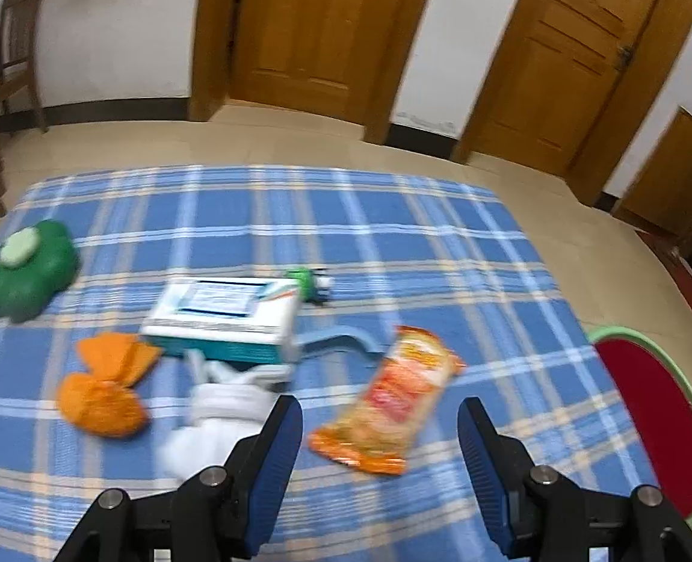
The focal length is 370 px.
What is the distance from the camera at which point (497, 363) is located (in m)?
0.24

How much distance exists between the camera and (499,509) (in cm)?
6.6

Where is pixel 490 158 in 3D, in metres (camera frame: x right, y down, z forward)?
(0.808, -0.719, 1.931)

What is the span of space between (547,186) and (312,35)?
1546 mm

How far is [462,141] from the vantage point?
5.573ft

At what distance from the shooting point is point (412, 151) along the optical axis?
5.753 ft

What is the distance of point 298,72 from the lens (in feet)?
5.64

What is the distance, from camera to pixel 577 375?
24.8 centimetres

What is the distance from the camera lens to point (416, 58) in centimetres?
140.6

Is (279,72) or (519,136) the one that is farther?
(519,136)

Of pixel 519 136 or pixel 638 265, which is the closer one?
pixel 638 265

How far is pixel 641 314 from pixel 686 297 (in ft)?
2.45

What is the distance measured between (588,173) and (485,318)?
2.18m

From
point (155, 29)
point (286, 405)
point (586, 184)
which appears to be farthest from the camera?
point (586, 184)

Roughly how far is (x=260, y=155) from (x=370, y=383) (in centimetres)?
145.4

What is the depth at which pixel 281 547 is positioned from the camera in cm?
14.5

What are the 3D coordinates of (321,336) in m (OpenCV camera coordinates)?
(-0.015, 0.032, 0.218)
